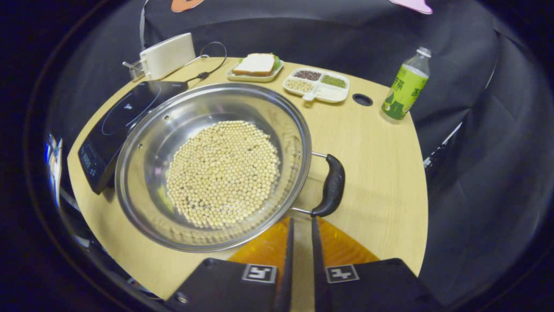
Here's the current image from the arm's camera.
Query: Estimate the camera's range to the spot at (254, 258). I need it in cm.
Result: 7.9 cm
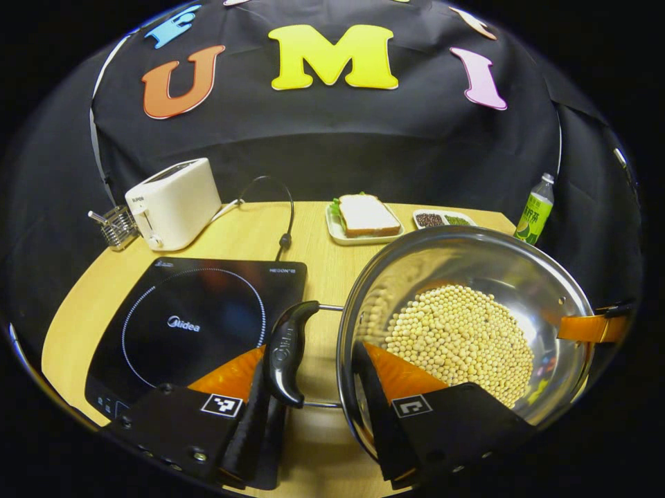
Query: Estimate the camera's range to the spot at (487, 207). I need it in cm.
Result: 59.0 cm
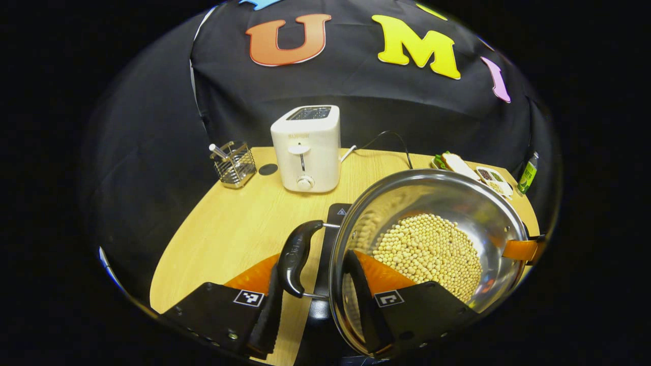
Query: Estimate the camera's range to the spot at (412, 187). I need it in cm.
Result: 19.2 cm
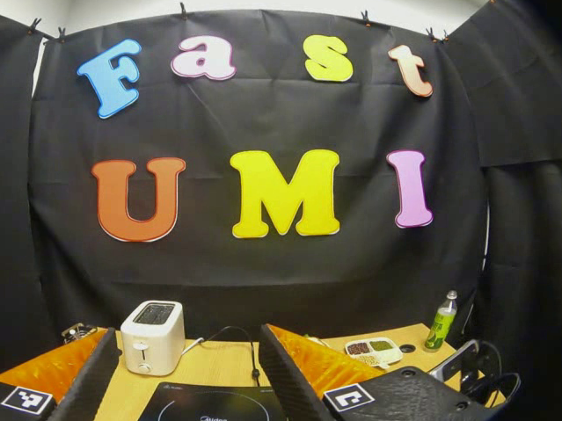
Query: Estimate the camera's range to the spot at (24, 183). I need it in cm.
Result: 60.3 cm
